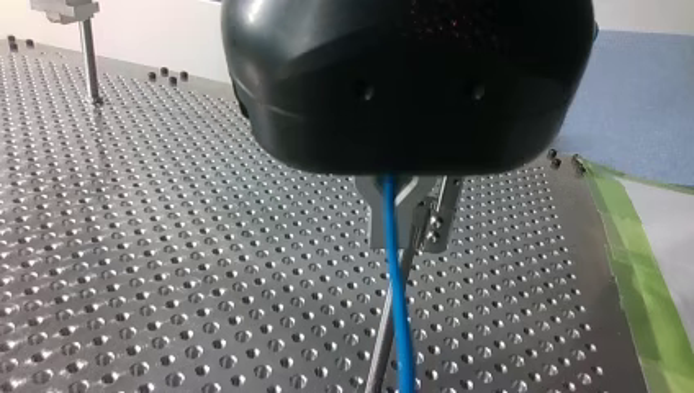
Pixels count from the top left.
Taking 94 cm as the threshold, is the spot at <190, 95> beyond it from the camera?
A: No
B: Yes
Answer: A
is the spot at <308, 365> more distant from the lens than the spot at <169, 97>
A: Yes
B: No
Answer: B
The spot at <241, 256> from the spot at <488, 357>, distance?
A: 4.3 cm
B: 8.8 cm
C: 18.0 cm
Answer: C
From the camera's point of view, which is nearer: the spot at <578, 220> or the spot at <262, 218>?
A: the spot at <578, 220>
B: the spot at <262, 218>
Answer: B
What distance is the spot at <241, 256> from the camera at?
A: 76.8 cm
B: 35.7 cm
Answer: B
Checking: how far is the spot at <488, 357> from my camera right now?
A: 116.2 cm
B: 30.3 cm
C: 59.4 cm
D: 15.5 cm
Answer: B
